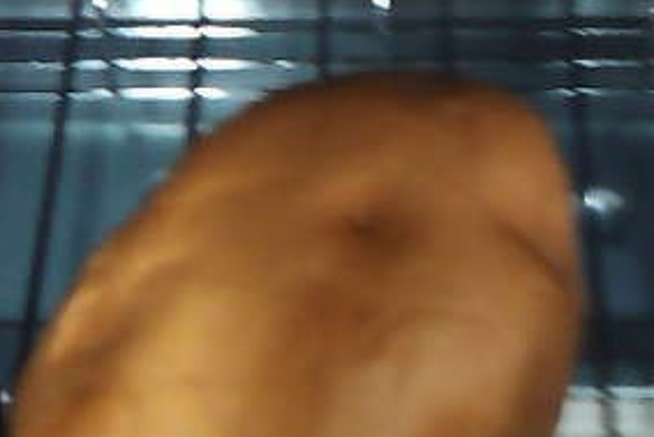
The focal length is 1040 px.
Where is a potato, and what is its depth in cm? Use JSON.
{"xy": [317, 389], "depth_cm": 9.9}
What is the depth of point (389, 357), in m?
0.102
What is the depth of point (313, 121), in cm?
12.5
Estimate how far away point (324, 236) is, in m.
0.110
